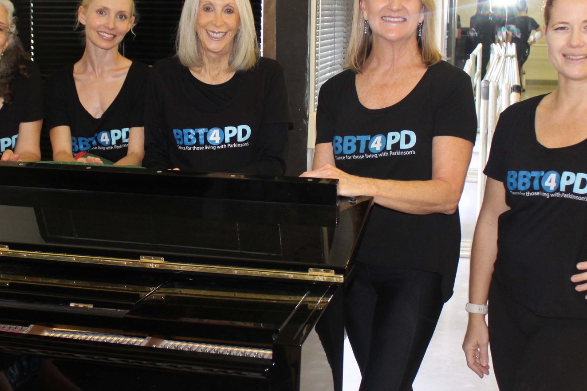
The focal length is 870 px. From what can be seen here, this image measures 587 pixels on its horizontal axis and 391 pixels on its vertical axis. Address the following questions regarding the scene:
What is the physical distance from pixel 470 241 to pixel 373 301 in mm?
4106

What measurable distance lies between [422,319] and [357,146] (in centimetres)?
46

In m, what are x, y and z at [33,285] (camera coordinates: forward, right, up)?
(1.77, -0.54, -0.19)

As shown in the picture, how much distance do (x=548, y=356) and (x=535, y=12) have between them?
25.4 feet

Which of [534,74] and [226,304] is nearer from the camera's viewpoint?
[226,304]

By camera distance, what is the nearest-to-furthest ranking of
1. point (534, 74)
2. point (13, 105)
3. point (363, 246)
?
point (363, 246)
point (13, 105)
point (534, 74)

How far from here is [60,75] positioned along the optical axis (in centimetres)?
302

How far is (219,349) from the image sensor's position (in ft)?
5.10

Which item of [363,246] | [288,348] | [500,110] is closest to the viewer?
[288,348]

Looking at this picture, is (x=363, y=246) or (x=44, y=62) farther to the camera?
(x=44, y=62)

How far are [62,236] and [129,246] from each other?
0.17 metres

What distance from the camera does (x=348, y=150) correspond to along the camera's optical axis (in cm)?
224

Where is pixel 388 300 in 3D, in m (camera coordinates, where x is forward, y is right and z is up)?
(2.19, 0.23, -0.26)

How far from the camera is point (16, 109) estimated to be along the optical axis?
9.67 ft

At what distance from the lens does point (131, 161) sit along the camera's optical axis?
112 inches

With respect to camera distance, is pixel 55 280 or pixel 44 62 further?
pixel 44 62

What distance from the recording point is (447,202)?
2111mm

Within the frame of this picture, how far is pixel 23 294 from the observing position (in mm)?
1721

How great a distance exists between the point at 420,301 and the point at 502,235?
0.91 ft

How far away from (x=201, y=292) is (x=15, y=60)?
160 centimetres

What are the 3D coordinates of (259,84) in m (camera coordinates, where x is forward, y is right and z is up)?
(2.57, -0.10, 0.33)

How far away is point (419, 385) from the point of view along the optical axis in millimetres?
3846

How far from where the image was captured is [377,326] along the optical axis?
218 centimetres
